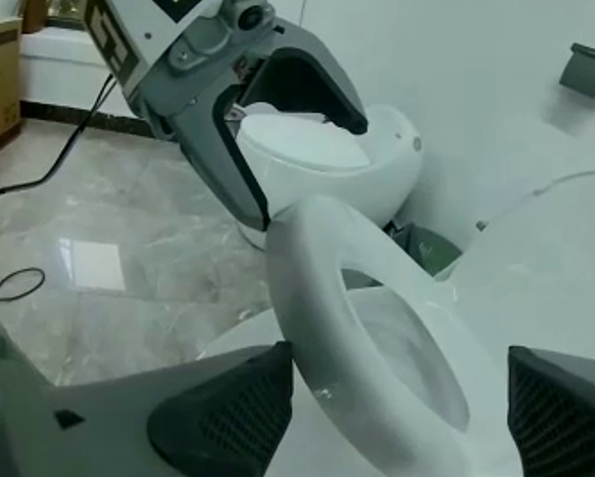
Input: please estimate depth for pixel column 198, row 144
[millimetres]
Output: 153 mm
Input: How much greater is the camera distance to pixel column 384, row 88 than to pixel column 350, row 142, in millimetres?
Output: 437 mm
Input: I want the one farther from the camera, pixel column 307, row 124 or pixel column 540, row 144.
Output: pixel column 307, row 124
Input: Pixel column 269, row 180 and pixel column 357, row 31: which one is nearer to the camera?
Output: pixel column 269, row 180
